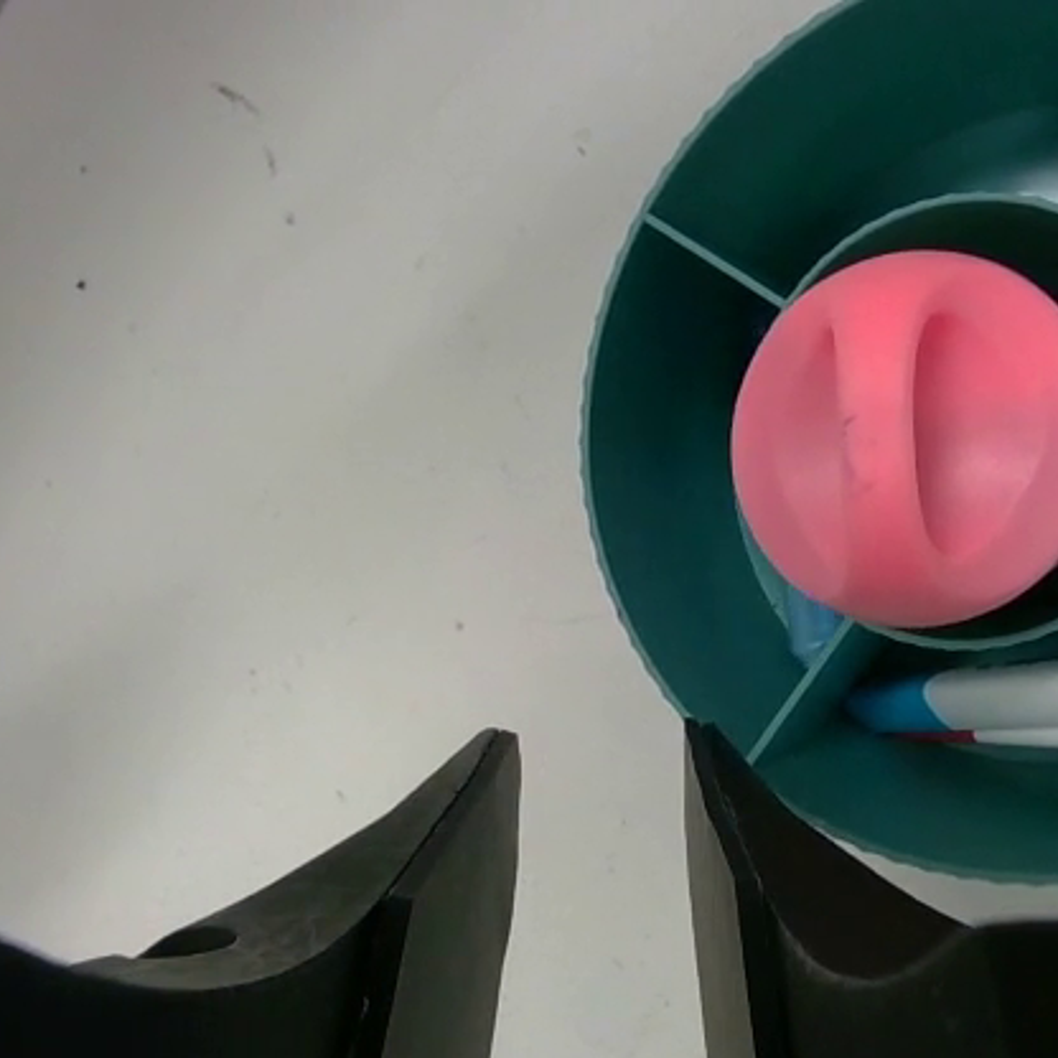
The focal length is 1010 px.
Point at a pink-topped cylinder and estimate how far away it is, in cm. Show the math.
Pixel: (924, 438)
Opposite edges: (811, 290), (1028, 588)
Apparent size = √((1028 - 811)² + (588 - 290)²) = 369 px
Physical size ≈ 4.0 cm
Depth = focal length × physical size / apparent size = 1010 × 4.0 / 369 = 10.9 cm
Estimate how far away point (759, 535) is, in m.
0.123
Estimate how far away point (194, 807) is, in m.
0.409
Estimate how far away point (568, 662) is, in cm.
31.4
